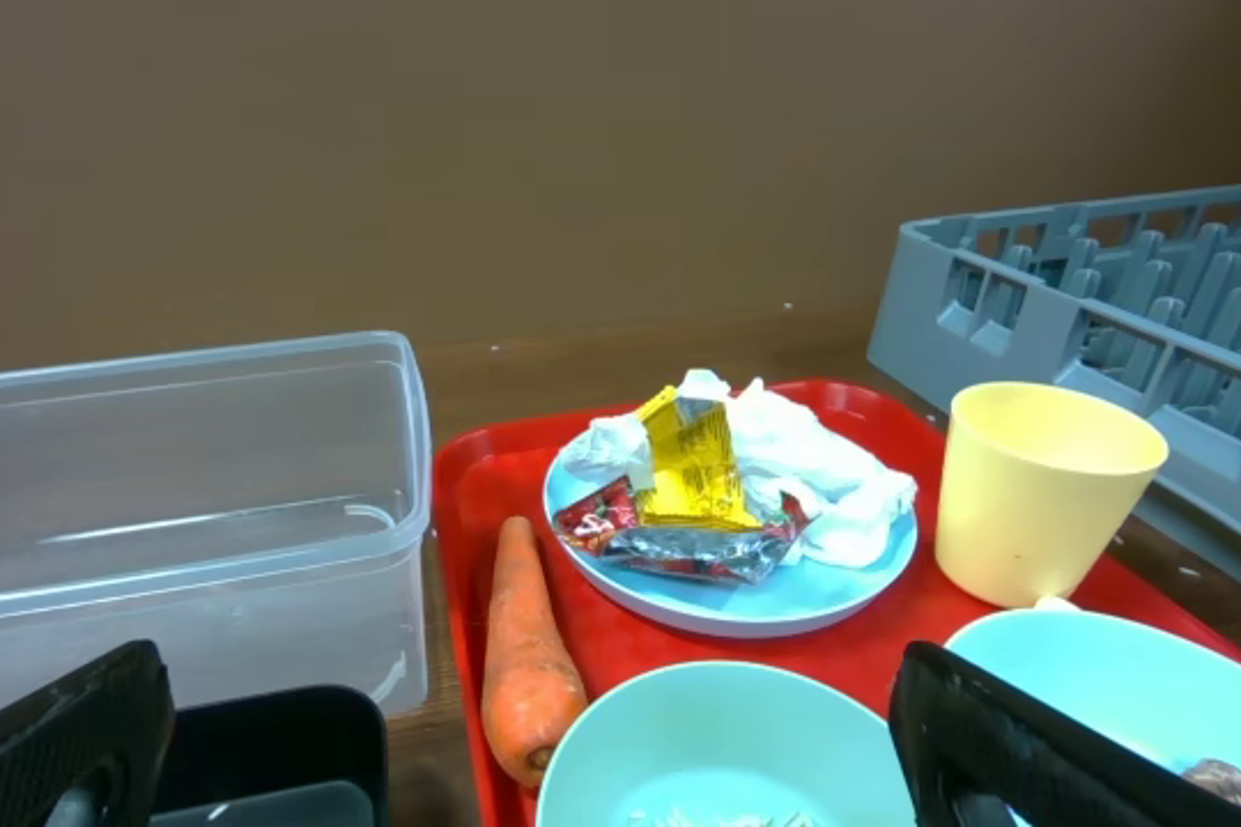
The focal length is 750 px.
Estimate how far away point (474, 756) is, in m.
0.26
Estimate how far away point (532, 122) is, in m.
0.54
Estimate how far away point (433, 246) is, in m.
0.57
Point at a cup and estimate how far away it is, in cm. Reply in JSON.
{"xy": [1042, 488], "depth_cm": 29.1}
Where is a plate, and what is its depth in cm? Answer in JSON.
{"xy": [748, 607], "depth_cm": 32.7}
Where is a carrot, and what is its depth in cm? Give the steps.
Location: (529, 644)
Edge pixels: (486, 651), (571, 656)
Apparent size = √((571 - 486)² + (656 - 651)²) = 85 px
Real size ≈ 3.3 cm
Depth = focal length × real size / apparent size = 750 × 3.3 / 85 = 29.1 cm
